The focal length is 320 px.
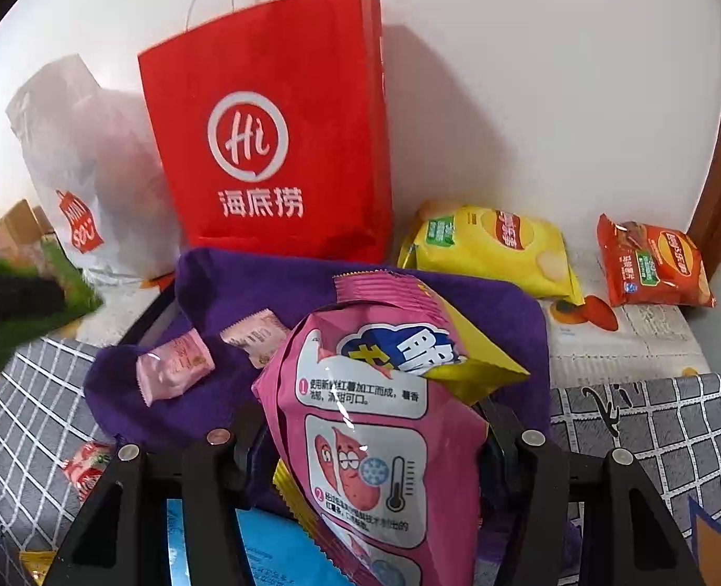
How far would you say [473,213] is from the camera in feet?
1.04

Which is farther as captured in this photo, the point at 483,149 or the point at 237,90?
the point at 483,149

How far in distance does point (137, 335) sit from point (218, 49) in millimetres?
261

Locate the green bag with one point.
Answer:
[17,334]

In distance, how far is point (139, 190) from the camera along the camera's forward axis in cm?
29.8

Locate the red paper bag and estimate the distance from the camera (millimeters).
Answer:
(276, 145), 243 millimeters

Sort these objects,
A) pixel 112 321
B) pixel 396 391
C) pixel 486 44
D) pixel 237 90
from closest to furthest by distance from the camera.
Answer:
1. pixel 396 391
2. pixel 237 90
3. pixel 486 44
4. pixel 112 321

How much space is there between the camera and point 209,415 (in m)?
0.21

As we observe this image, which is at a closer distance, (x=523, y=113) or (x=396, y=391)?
(x=396, y=391)

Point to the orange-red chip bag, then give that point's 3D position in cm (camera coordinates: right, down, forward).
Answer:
[652,266], at (33.0, -3.0, 25.1)

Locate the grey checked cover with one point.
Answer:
[657, 438]

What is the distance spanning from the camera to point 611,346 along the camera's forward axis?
22.9 centimetres

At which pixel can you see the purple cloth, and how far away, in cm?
[224, 395], 22.4 cm

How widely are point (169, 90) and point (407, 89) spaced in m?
0.24

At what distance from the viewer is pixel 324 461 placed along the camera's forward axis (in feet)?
0.21

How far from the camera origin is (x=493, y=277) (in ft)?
0.90

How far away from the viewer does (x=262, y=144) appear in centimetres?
24.4

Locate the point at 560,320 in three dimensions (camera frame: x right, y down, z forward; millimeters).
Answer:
(188, 26, 260)

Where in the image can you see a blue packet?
[276, 574]

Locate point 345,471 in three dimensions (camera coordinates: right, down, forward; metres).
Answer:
(-0.004, 0.039, 0.063)

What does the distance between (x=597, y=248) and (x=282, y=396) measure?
0.44 metres

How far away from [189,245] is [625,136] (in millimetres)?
554

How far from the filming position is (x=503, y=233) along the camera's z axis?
0.970ft
